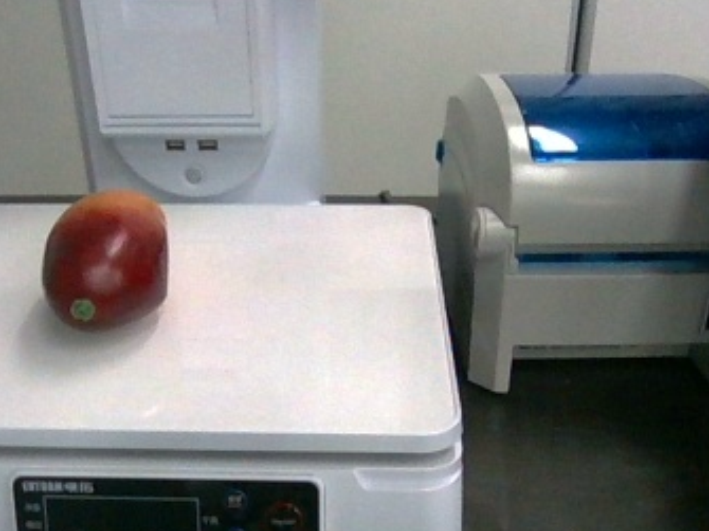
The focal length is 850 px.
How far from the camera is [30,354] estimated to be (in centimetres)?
40.8

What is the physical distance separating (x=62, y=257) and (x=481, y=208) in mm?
238

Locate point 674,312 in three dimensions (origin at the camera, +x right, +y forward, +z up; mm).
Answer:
(195, 524, -30)

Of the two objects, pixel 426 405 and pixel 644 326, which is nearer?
pixel 426 405

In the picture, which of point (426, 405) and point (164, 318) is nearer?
point (426, 405)

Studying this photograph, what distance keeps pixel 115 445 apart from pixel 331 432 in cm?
9.1

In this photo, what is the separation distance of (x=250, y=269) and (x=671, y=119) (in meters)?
0.26

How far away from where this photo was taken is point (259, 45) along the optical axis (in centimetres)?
60.7

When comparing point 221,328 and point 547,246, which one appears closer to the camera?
point 221,328

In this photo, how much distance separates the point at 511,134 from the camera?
50.6 centimetres

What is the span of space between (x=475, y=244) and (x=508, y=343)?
68 millimetres

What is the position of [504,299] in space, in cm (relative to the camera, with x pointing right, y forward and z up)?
(9.0, 51.4, -2.1)

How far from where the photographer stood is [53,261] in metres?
0.41

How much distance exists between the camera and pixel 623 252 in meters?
0.52

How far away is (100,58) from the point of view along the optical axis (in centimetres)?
61.0

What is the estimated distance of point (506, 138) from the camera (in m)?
0.51

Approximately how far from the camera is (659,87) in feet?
1.80

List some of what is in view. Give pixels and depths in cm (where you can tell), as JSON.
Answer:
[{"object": "scale", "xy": [265, 348]}, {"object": "mango", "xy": [104, 257], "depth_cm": 40.2}]
